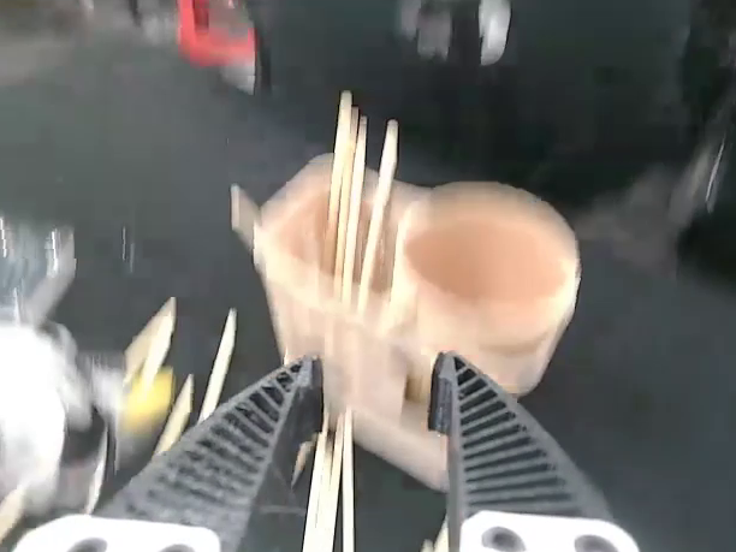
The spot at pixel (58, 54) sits 22.2 in from the camera.
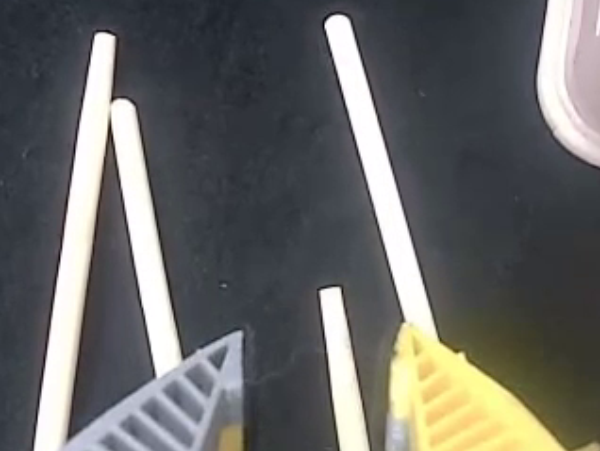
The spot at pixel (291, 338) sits 6.8 in from the camera.
